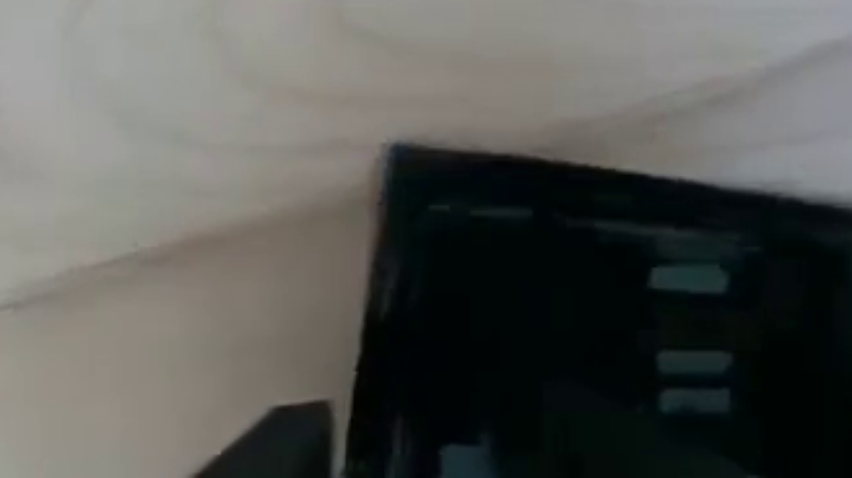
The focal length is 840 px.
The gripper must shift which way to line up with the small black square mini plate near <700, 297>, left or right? Right
